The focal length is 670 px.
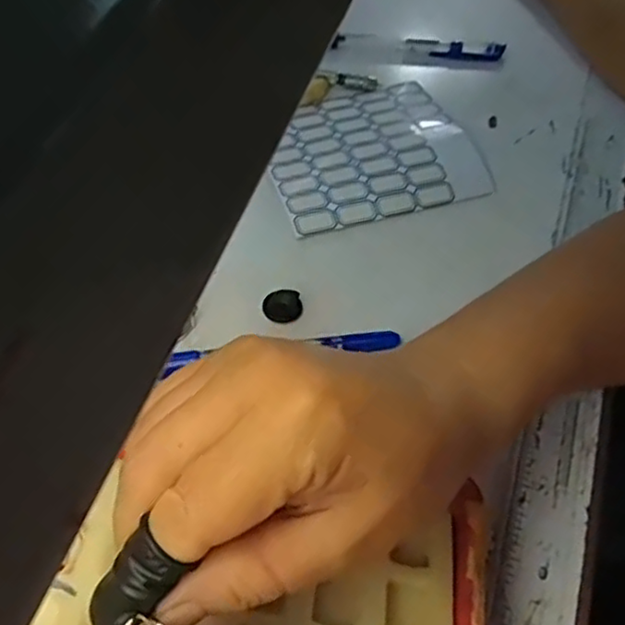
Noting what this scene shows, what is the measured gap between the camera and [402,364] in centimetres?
21.7

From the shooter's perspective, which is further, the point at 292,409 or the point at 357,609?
the point at 357,609

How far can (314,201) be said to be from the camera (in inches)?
14.35

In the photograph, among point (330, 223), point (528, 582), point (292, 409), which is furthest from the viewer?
point (330, 223)

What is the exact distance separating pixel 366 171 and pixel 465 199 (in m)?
0.058

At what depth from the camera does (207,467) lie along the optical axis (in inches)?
6.74

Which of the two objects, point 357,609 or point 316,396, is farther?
point 357,609

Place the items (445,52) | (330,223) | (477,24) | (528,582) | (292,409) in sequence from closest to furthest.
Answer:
(292,409) → (528,582) → (330,223) → (445,52) → (477,24)

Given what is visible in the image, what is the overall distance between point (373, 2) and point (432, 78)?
0.204 m

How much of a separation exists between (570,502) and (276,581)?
158 mm

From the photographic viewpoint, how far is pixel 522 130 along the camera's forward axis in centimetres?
41.7

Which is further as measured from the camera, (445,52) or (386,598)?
(445,52)

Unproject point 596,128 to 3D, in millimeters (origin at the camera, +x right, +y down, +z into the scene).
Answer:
(173, -112, 414)

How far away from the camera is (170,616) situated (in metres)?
0.175

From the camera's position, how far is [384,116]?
0.409 metres

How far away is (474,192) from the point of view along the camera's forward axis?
0.381m

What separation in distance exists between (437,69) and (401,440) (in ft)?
1.074

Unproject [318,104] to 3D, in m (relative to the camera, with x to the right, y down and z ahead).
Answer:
(0.004, -0.131, 0.420)

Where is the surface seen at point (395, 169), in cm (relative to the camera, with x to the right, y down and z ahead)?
(4.7, -8.1, 37.7)

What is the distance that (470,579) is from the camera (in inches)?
9.05

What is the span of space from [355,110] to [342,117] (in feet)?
0.037

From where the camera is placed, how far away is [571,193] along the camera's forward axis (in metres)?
0.386

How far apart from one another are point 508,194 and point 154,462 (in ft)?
0.917
